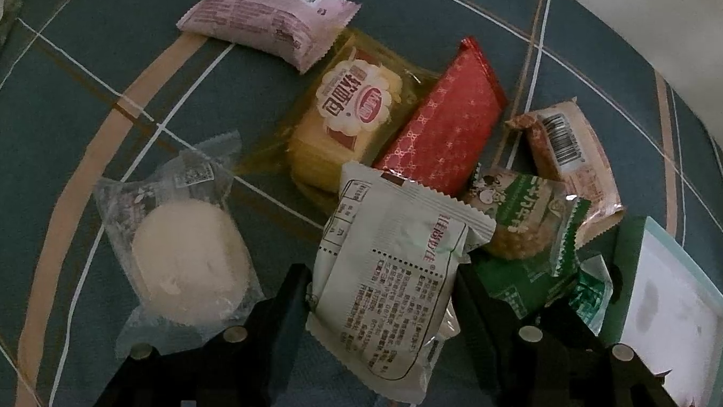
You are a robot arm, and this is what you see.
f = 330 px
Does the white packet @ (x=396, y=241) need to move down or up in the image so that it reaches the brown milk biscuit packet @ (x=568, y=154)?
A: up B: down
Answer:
A
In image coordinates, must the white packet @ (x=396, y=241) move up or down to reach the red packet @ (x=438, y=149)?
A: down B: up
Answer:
B
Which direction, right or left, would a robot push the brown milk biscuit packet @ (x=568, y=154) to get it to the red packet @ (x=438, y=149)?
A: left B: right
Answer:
A
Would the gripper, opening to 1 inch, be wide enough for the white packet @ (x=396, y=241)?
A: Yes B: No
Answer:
B
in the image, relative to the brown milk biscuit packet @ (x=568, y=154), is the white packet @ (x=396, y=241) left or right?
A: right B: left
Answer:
B
